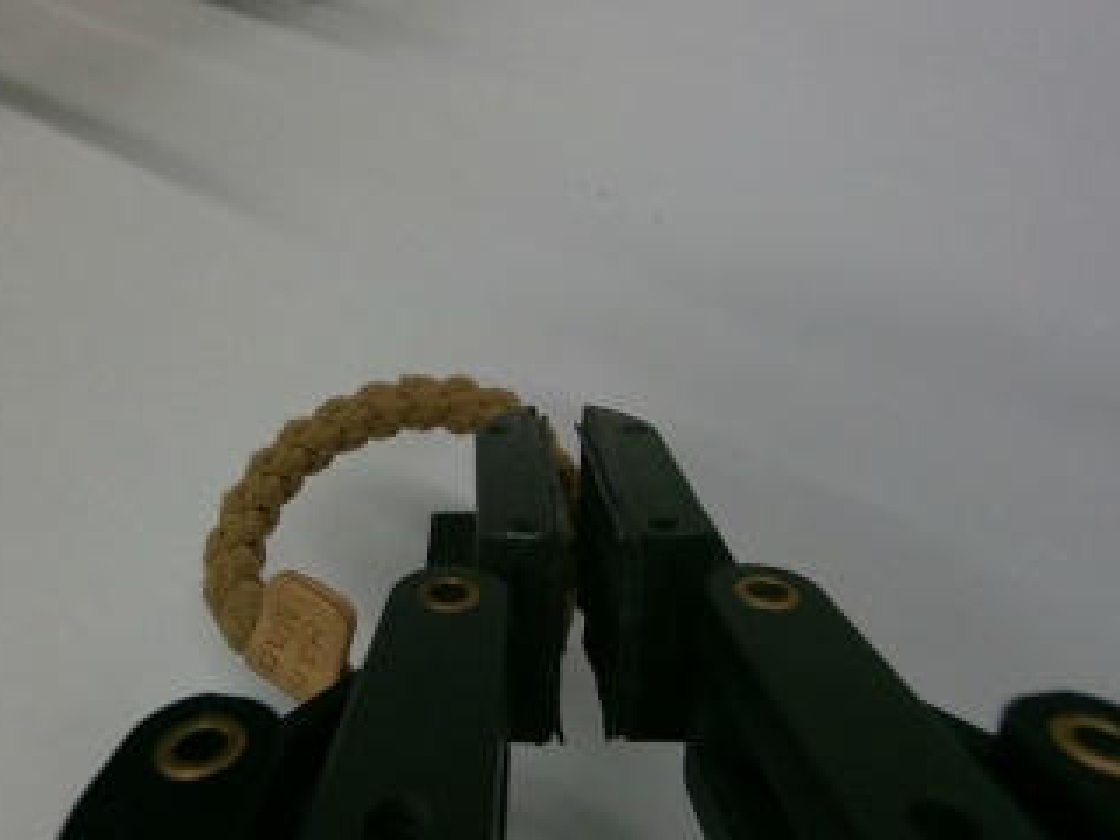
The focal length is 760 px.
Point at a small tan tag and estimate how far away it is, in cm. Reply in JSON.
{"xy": [299, 638], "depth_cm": 8.8}
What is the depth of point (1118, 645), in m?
0.12
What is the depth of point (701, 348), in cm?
16.2
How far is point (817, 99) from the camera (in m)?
0.20
